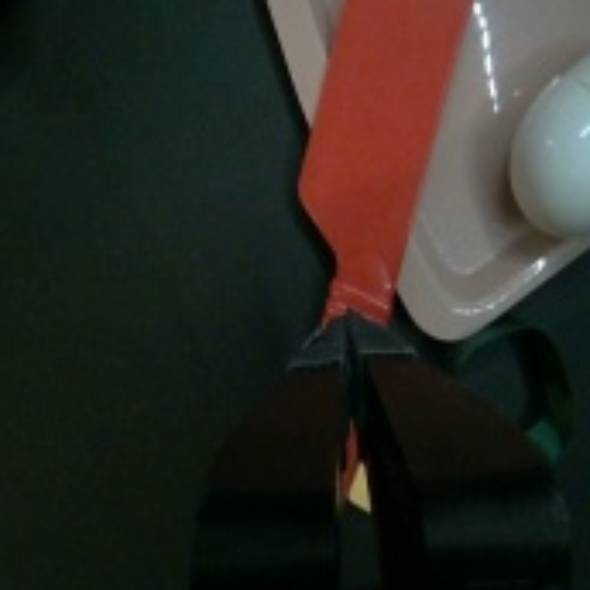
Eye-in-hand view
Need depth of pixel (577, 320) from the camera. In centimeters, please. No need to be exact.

19 centimetres.

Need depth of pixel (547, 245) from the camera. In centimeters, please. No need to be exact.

18 centimetres.

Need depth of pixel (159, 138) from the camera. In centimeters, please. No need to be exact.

19 centimetres.

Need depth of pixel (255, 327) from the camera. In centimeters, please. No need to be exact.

19 centimetres.

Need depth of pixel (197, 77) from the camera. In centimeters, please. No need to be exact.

19 centimetres.

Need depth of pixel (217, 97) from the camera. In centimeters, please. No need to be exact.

19 centimetres.

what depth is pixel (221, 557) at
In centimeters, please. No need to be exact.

7 centimetres.

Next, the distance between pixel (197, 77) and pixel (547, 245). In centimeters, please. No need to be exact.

13 centimetres.

